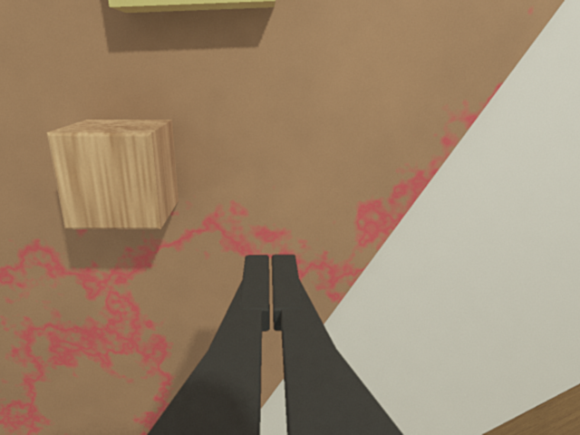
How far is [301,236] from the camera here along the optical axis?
23.0 cm

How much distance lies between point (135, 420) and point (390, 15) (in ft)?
0.952

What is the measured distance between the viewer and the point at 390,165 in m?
0.219

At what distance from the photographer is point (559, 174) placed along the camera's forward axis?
0.229 meters

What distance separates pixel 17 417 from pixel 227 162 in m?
0.230

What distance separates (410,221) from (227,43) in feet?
0.448

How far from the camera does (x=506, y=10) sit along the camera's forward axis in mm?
195

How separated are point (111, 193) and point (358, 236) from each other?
0.435 feet

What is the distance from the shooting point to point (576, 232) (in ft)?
0.796

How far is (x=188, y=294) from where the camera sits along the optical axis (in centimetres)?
24.0

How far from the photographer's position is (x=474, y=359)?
272mm

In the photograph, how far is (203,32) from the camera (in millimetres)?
190

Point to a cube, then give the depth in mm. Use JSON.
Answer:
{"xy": [115, 173], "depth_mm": 168}

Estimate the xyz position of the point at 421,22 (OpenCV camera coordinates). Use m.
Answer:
(0.062, -0.092, 0.195)

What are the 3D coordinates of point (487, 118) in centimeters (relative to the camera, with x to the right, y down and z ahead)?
(10.1, -5.1, 21.6)
